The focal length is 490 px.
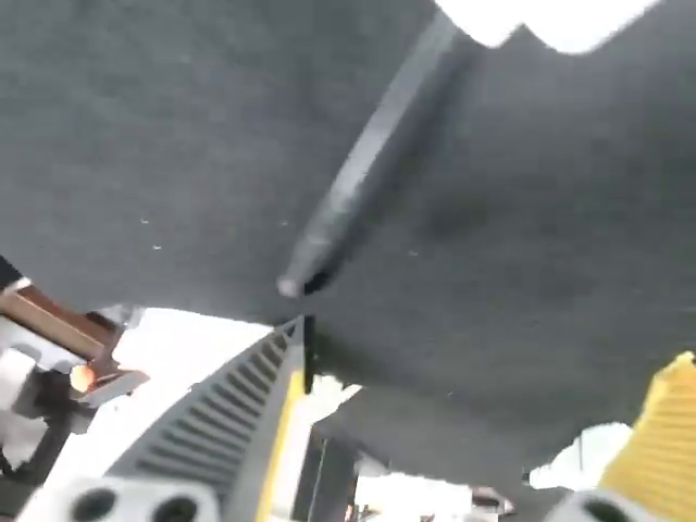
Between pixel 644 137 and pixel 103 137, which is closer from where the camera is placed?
pixel 644 137

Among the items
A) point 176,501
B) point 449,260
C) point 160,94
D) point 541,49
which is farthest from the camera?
point 449,260

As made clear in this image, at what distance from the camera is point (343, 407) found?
0.904ft

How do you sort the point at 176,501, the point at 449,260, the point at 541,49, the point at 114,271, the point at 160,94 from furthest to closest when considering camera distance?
the point at 114,271, the point at 449,260, the point at 160,94, the point at 541,49, the point at 176,501

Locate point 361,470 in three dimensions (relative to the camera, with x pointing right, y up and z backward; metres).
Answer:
(0.018, -0.151, -0.351)

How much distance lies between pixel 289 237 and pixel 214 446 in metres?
0.08

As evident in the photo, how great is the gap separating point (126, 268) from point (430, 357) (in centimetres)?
12.7

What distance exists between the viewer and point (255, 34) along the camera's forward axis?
0.361 feet

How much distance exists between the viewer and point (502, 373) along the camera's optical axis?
0.671 feet

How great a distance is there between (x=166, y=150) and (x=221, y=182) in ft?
0.06

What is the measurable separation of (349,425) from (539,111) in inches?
9.12

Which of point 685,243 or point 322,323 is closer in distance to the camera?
point 685,243

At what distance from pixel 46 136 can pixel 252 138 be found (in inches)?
2.60

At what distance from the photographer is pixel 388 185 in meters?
0.14

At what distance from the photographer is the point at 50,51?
0.408 ft

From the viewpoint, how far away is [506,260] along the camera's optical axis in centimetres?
15.1

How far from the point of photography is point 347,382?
0.795ft

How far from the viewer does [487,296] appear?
0.546 ft

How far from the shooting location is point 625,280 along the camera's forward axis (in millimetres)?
147

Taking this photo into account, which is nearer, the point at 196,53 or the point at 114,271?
the point at 196,53

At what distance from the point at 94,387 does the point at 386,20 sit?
0.680ft

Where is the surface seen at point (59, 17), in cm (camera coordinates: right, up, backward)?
(-6.5, 5.6, -11.6)

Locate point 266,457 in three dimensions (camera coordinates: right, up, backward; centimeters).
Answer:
(-1.2, -3.5, -8.5)
